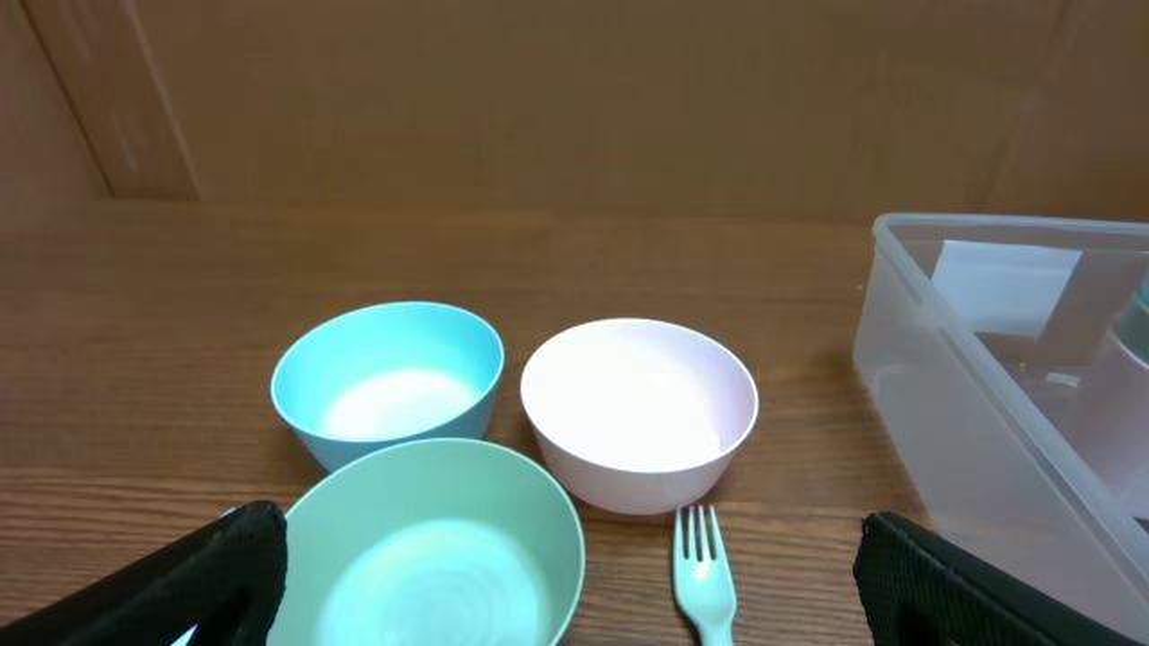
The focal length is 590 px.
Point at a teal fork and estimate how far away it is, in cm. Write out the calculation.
Location: (704, 580)
Opposite edges: (674, 579), (731, 574)
Size in pixels = √((731 − 674)² + (579 − 574)²) = 57 px
Actual size ≈ 2.5 cm
Distance from the camera = focal length × actual size ÷ size in pixels = 590 × 2.5 ÷ 57 = 25.9 cm
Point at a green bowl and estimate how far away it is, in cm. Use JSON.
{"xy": [437, 549], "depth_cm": 26.2}
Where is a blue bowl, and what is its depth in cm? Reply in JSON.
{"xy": [385, 379], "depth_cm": 35.9}
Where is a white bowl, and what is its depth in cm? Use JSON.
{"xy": [640, 393], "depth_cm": 34.5}
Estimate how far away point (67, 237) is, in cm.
54.3
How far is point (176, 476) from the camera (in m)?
0.302
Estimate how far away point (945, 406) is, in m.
0.266
